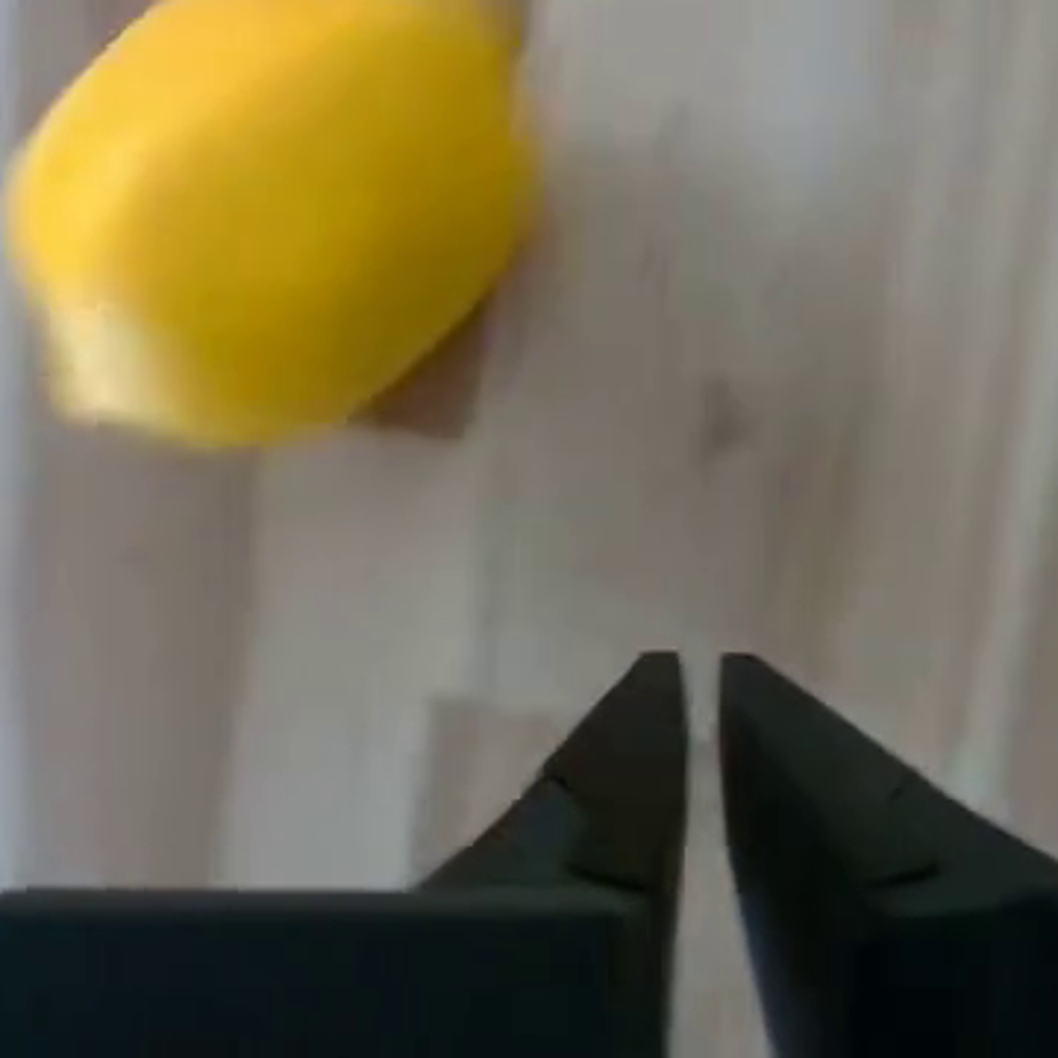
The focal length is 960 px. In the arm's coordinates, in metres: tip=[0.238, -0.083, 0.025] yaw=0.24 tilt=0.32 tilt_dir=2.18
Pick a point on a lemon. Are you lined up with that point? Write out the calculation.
Lemon: at (271, 180)
Spot straight below the gripper: (716, 650)
Gap right in the image ≈ -0.048 m
Gap up in the image ≈ 0.058 m
Image right, in the arm's axes = (cos(yaw), sin(yaw)) = (cos(0.24), sin(0.24)) = (0.971, 0.238)
Image up, in the arm's axes = (-sin(yaw), cos(yaw)) = (-0.238, 0.971)
Move = gap right × image right + gap up × image up = -0.048 × (0.971, 0.238) + 0.058 × (-0.238, 0.971) = (-0.060, 0.045) m
Goal = tip + move = (0.238, -0.083) + (-0.060, 0.045) = (0.178, -0.038) m
Length of the move = √((-0.060)² + 0.045²) = 0.075 m
Lined up (within 0.02 m)? 0.075 ≥ 0.02, so no
